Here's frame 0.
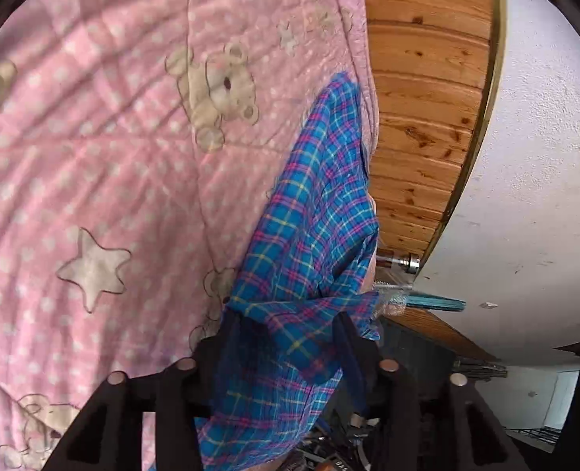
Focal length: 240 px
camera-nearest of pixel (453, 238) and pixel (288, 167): Pixel (288, 167).
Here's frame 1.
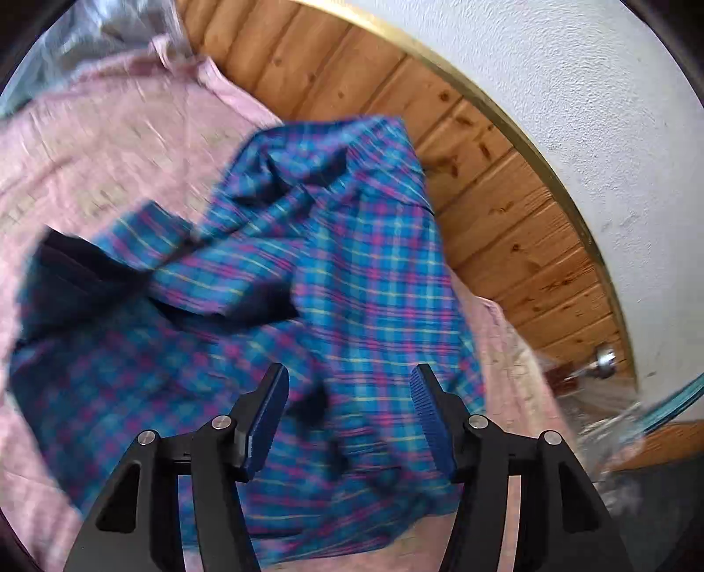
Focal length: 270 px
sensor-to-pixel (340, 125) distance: 243 mm.
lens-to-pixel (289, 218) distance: 210 mm.
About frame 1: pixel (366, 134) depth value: 225 mm.
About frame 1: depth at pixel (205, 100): 289 mm.
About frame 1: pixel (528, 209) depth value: 314 mm.
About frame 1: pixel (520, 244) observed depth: 356 mm.
